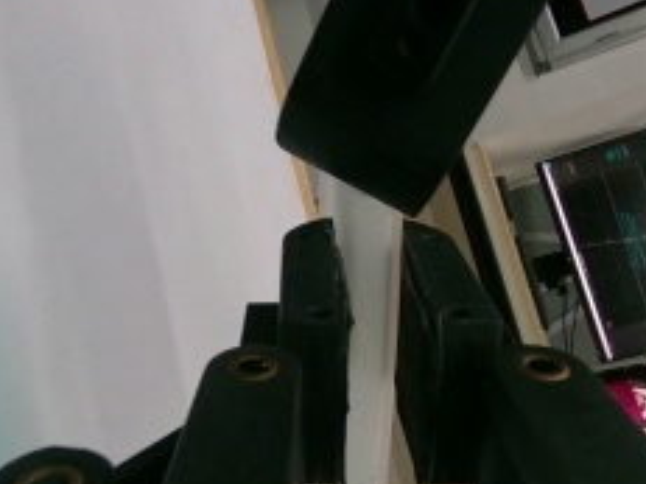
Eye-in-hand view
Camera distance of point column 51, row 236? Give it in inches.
9.0 in
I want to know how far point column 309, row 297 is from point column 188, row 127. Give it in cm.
29.9 cm
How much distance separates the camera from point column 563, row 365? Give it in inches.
2.8 in
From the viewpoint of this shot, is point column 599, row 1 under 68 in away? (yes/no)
Yes
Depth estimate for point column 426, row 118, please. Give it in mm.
61 mm
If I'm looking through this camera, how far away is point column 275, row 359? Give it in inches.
2.9 in
